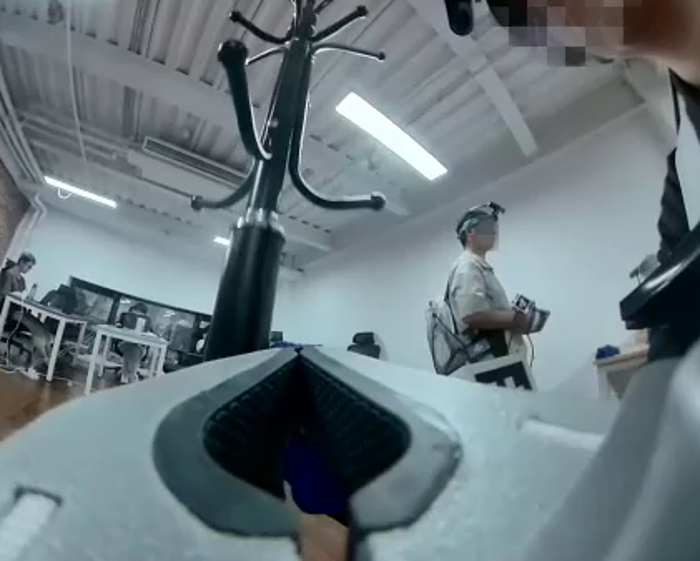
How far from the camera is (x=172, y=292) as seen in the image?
13.370 ft

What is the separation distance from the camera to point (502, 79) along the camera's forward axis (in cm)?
168.8

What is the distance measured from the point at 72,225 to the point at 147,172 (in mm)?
2485

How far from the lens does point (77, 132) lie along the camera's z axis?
1.510m

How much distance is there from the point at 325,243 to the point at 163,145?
3.067 meters

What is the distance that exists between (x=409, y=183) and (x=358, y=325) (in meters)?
2.150

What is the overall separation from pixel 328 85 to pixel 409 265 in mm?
2343

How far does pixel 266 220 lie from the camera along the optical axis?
0.676 feet

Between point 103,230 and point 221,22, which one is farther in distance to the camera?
point 103,230

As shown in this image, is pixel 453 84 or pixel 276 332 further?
pixel 276 332

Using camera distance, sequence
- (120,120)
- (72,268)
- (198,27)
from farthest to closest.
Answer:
(72,268)
(120,120)
(198,27)

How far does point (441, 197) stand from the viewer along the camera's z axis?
305.2 centimetres

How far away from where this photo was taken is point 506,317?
42.95 inches

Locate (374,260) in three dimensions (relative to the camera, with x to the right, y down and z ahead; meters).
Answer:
(0.373, -0.291, 3.779)

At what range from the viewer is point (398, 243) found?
3.511 meters

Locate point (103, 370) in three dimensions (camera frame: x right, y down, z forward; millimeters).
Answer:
(-3690, 1659, 2804)

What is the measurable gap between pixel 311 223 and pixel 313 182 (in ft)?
3.894

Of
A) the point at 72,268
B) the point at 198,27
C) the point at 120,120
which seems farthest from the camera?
the point at 72,268

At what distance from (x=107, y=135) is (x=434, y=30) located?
147.80 inches

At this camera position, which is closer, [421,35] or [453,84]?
[421,35]

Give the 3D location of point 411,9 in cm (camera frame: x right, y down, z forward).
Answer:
(56.6, -187.5, 117.7)

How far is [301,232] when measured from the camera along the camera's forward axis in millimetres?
4215

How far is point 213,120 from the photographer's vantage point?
177.3 cm
